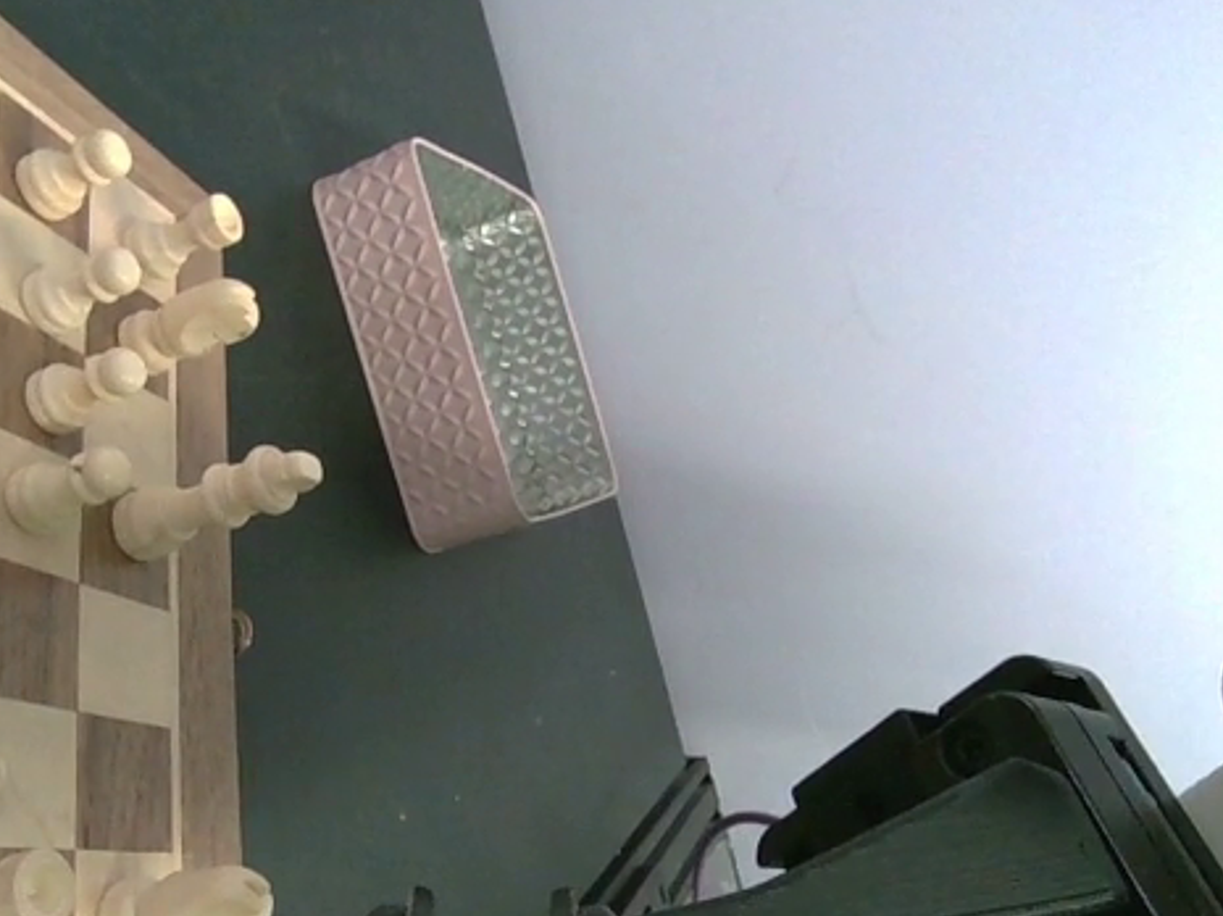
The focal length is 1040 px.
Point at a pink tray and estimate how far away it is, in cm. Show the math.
Pixel: (440, 251)
Edge pixels: (407, 141), (522, 524)
Size in pixels = sqrt((522 - 407)**2 + (524 - 141)**2) = 400 px
True size ~ 16.5 cm
Depth = focal length * true size / size in pixels = 1040 * 16.5 / 400 = 42.9 cm
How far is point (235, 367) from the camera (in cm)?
36.2
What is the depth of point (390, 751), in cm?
39.7
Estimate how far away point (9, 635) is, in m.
0.219
